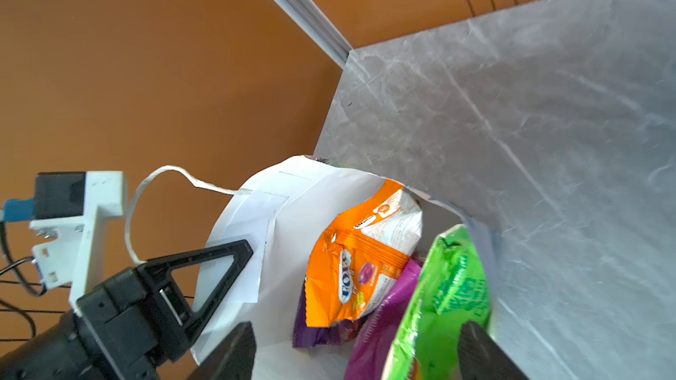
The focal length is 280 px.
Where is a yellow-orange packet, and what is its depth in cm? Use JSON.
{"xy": [363, 249], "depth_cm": 24.9}
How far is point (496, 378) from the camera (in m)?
0.072
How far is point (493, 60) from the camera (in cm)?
46.9
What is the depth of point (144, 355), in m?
0.177
